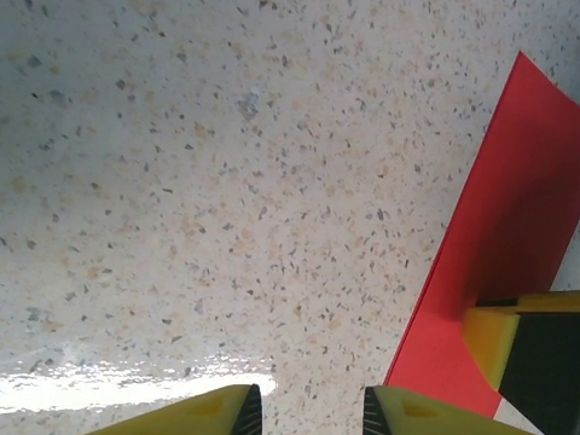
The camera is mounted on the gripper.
The camera sees the spot at (19,412) at a depth of 14.0 cm.
Along the camera's viewing axis, the spot at (47,358) is 14.1 cm out.
The camera is separated from the spot at (476,209) by 22.5 cm.
